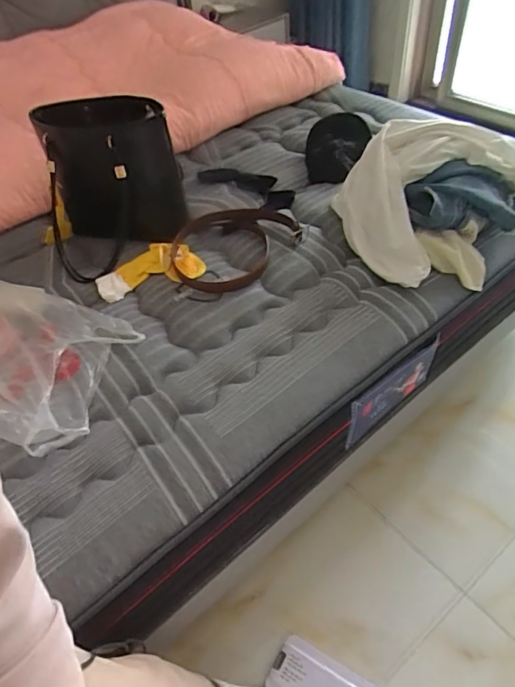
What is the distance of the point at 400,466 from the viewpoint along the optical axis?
1.219 metres

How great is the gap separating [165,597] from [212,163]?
113.8cm

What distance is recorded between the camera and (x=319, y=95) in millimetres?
1511

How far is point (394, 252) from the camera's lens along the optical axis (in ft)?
3.056

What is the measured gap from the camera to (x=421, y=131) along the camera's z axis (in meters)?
0.984

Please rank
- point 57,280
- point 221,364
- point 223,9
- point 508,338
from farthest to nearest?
point 223,9 > point 508,338 > point 57,280 > point 221,364

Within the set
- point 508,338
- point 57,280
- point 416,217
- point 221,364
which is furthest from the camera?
point 508,338

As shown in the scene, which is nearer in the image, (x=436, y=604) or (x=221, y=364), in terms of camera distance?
(x=221, y=364)

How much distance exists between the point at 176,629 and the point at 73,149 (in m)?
1.029

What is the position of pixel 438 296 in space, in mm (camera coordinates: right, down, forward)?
(348, -89, 926)

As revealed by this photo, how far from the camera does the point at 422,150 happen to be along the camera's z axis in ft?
3.186

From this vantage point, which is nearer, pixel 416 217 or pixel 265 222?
pixel 416 217

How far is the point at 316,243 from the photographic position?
1.075 m

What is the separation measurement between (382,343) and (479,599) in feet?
2.094

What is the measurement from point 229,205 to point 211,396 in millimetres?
590

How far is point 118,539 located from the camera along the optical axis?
26.26 inches

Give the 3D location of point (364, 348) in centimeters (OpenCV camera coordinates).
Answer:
(19.0, 0.9, 85.4)

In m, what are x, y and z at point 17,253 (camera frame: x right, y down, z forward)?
(-0.586, -0.219, 1.185)

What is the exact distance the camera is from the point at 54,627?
0.792 feet

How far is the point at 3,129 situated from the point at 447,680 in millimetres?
1753

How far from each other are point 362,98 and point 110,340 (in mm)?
1072

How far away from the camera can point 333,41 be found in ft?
7.666

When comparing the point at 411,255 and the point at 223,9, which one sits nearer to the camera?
the point at 411,255
